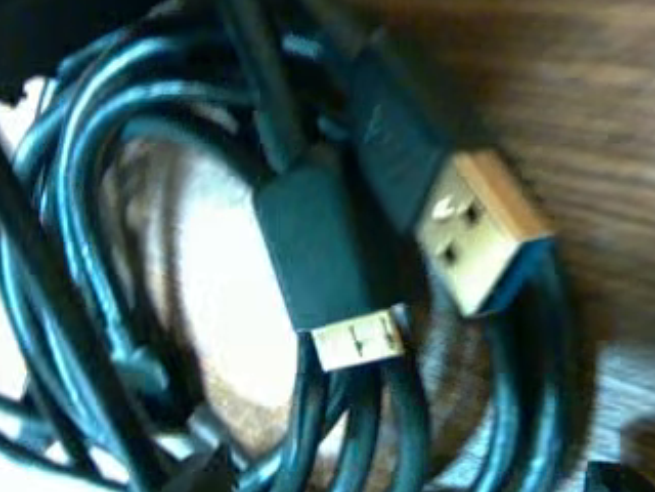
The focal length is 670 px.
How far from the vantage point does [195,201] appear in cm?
13.8

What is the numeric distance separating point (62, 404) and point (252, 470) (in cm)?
4.9

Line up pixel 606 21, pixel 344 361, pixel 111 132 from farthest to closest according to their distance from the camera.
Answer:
pixel 111 132 > pixel 344 361 > pixel 606 21

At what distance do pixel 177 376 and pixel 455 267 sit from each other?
0.10m

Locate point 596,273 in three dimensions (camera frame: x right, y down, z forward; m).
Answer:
(0.036, 0.004, 0.085)

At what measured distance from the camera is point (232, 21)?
93 millimetres

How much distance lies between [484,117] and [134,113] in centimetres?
6.7

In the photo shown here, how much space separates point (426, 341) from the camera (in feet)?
0.36

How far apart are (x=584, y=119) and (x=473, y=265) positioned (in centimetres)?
2.4

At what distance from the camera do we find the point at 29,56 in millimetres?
92

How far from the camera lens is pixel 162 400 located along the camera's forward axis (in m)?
0.16

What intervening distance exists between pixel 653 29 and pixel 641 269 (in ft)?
0.10

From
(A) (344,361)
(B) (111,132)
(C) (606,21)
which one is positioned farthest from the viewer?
(B) (111,132)

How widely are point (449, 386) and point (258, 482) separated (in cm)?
5.3

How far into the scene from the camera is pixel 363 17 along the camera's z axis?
9.7 cm

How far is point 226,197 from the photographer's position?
0.13 m

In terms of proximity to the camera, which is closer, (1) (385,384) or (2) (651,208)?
(2) (651,208)

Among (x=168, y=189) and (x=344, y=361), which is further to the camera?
(x=168, y=189)

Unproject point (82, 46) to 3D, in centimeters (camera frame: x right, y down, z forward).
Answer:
(-3.3, -2.8, 9.7)

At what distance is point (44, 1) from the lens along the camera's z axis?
0.297 ft

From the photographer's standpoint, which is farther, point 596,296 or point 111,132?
point 111,132

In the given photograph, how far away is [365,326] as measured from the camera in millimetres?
91

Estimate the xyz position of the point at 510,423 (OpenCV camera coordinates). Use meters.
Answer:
(0.027, 0.026, 0.096)
